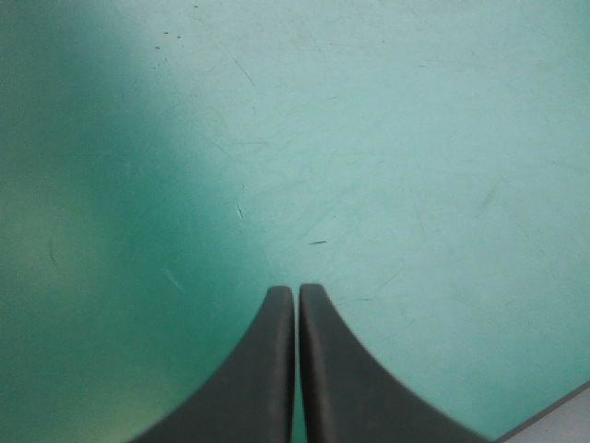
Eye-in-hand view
**Question:** Guess how far point (22, 383) is from the lens.
**Answer:** 0.253 m

**Question:** Guess how far point (136, 131) is from the lens.
**Answer:** 0.303 m

**Question:** Guess how far point (498, 187) is from the lens.
**Answer:** 0.267 m

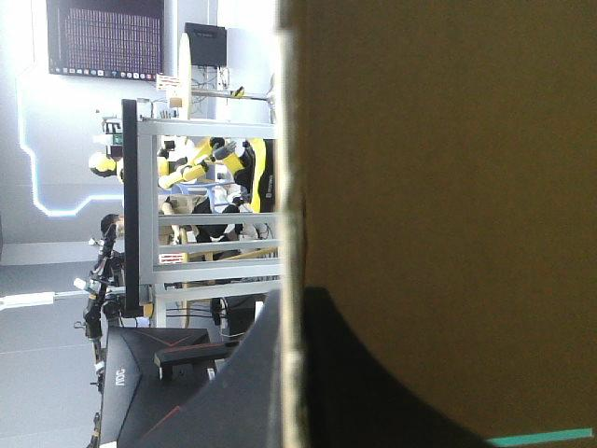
**Question:** Guess how far point (43, 169) is from the lens.
**Answer:** 5.120 m

**Question:** Guess how far point (15, 149) is from the lens.
**Answer:** 5.010 m

**Question:** Guess how far point (76, 19) is from the lens.
**Answer:** 5.042 m

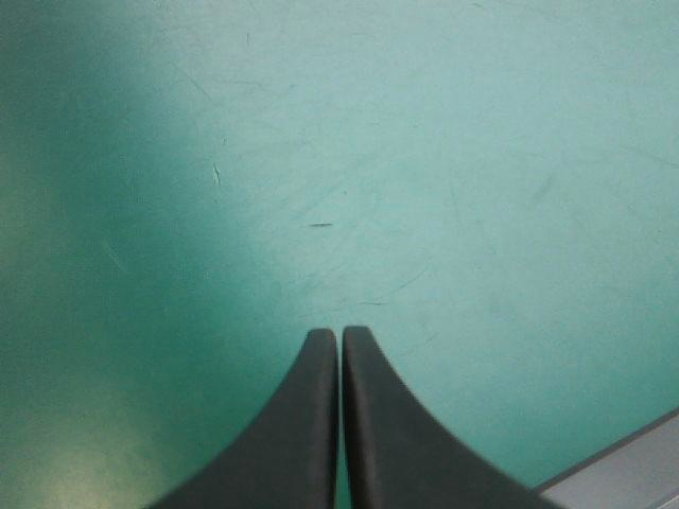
**Question:** Guess how far point (246, 70) is from the lens.
**Answer:** 0.248 m

**Question:** Guess how far point (24, 150) is from the lens.
**Answer:** 0.233 m

**Question:** Guess how far point (458, 292) is from the lens.
**Answer:** 0.220 m

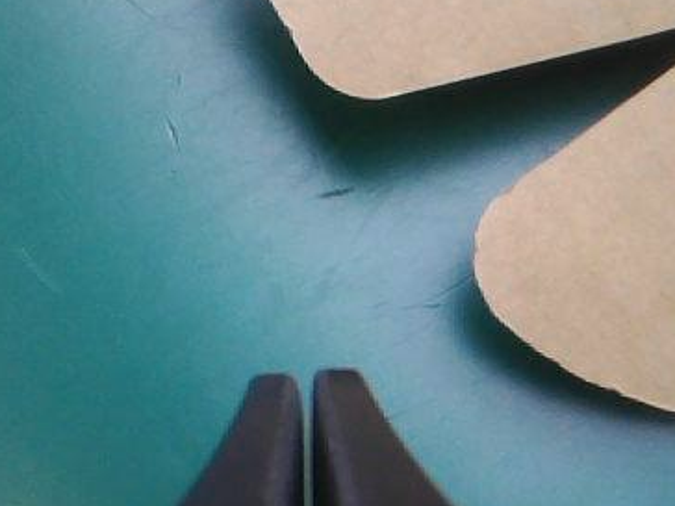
**Question:** Guess how far point (355, 236) is from the lens.
**Answer:** 0.256 m

**Question:** Guess how far point (618, 180) is from the lens.
**Answer:** 0.238 m

**Question:** Guess how far point (145, 134) is from the lens.
**Answer:** 0.266 m

